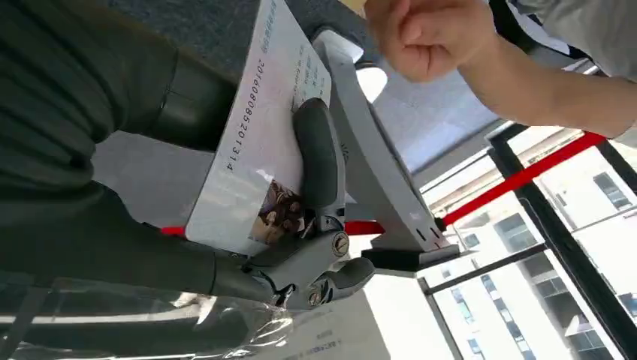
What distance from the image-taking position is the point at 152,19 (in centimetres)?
103.1

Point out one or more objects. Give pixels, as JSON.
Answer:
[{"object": "ID card", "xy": [260, 142]}]
